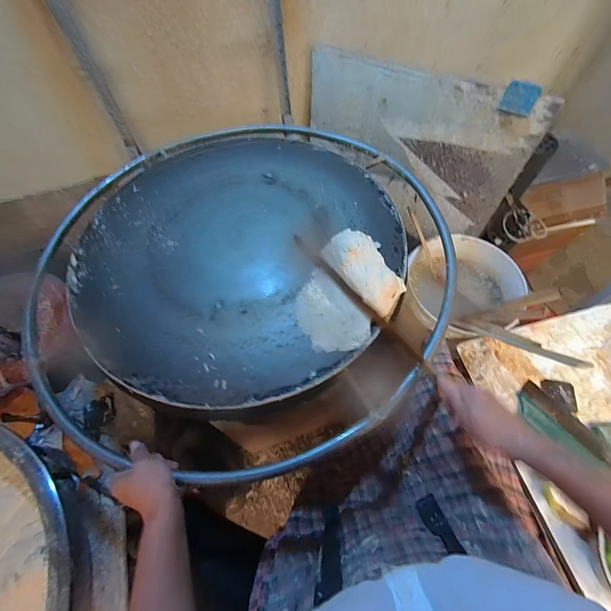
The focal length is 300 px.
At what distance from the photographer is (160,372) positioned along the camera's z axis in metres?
0.477

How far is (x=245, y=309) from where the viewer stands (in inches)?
20.49

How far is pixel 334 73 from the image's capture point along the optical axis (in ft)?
2.651

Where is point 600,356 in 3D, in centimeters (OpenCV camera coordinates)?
(63.0, 10.8, 64.5)

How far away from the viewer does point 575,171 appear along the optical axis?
41.44 inches

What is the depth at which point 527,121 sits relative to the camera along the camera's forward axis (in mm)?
663

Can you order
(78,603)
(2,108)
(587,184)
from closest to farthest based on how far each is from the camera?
(78,603) → (2,108) → (587,184)

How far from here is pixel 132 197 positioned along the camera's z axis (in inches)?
26.07

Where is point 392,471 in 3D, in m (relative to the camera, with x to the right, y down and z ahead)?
(0.153, 0.292, 0.533)

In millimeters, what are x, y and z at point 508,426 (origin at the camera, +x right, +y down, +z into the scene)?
(245, 146, 365)

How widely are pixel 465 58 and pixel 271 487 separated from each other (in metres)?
1.631

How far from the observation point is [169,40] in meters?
0.718

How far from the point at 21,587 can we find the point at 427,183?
3.850 ft

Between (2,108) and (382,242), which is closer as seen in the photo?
(382,242)

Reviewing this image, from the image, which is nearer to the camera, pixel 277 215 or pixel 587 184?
pixel 277 215

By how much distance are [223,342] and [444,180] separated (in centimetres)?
75.4

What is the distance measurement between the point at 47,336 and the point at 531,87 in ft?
3.850

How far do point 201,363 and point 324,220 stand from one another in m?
0.357

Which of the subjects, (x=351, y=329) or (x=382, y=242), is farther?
(x=382, y=242)

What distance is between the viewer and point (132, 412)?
670 mm

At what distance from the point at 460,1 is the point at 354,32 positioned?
32.1 cm

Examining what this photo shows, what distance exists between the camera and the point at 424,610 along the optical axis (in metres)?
0.217

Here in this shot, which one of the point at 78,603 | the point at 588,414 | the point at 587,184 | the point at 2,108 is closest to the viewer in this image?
the point at 78,603
